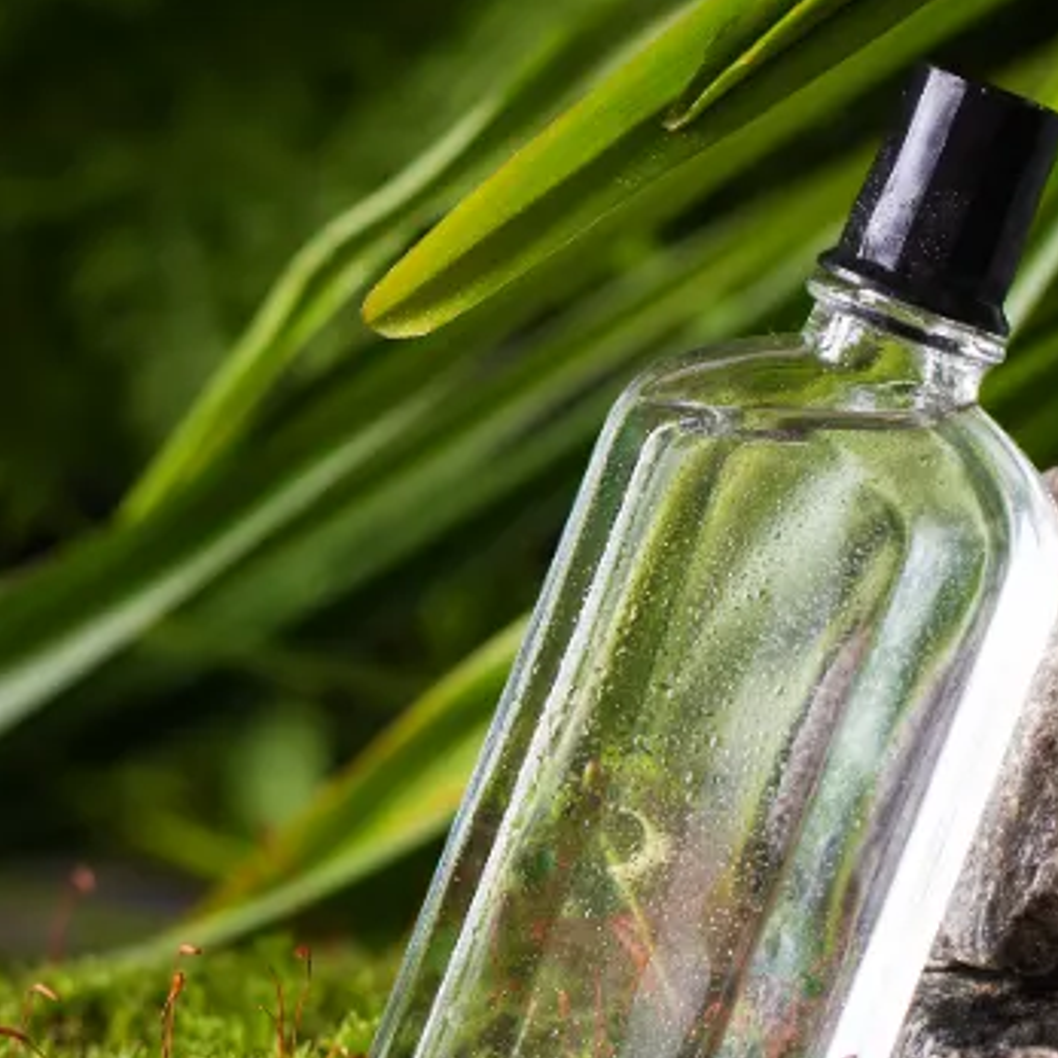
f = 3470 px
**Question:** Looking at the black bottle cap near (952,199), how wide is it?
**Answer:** 1.5 centimetres

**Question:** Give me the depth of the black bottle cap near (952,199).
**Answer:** 31.3 centimetres

